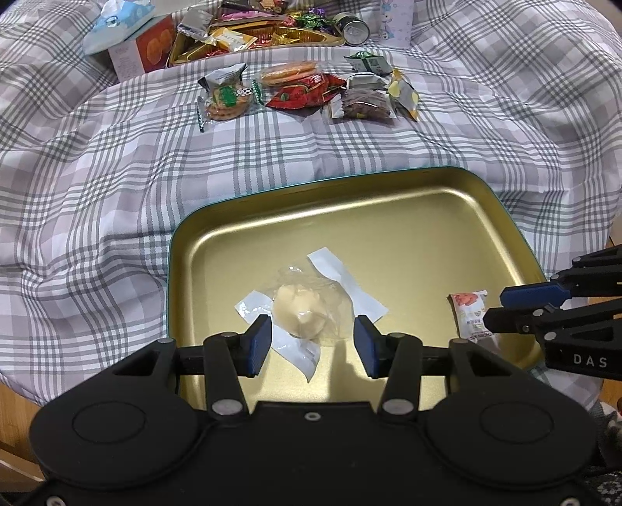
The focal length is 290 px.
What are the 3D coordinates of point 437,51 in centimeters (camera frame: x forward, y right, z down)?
(42.0, 23.9, -39.1)

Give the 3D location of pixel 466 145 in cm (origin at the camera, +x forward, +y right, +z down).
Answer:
(28.8, 17.9, -12.7)

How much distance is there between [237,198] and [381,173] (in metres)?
0.133

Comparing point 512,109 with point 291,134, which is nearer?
point 291,134

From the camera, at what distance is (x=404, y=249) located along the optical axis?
0.252m

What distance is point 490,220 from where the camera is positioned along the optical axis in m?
0.261

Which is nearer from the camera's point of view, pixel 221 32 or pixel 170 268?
pixel 170 268

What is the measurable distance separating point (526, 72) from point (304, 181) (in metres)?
0.413

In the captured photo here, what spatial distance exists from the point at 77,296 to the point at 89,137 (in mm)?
230

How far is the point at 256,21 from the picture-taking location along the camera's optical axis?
0.379m

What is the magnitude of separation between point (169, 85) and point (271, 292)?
1.187 ft

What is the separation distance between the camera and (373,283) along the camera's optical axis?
235 mm

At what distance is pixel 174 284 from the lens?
0.677 ft

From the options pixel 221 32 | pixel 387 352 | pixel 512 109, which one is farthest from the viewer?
pixel 221 32

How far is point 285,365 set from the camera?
200 mm

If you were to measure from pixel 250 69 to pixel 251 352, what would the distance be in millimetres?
415

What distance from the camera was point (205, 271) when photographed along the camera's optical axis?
23.7cm

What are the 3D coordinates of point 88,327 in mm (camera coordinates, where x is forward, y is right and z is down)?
(238, -248, 81)

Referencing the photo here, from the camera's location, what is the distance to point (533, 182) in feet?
0.926

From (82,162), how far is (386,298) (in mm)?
386

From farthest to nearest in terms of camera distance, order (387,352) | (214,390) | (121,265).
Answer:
(121,265)
(387,352)
(214,390)

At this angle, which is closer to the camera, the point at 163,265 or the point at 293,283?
the point at 293,283

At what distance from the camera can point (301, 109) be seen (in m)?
0.309
